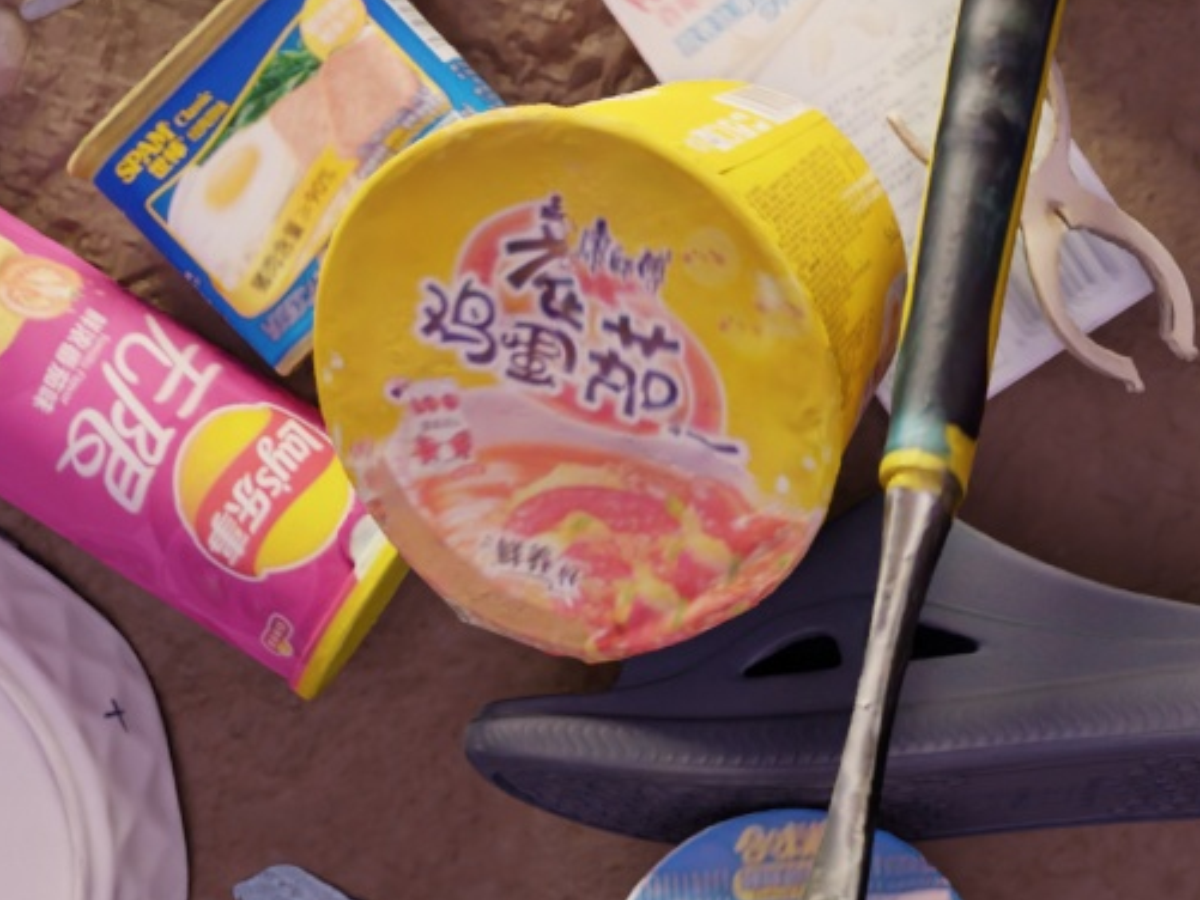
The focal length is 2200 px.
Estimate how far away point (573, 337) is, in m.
0.511
